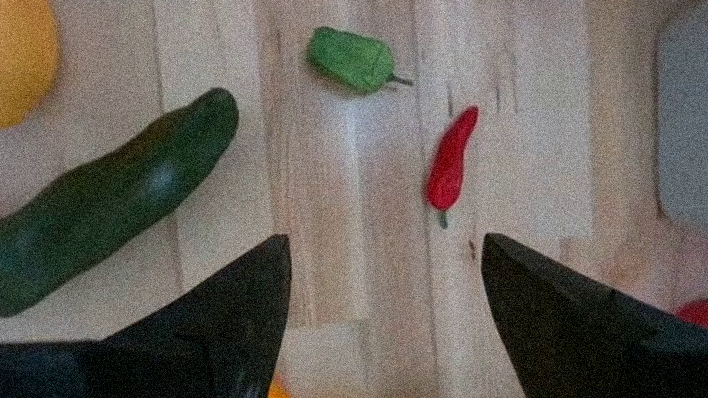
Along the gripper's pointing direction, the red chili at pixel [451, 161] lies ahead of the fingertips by 0.11 metres.
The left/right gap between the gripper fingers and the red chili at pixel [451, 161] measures 0.04 metres to the right.
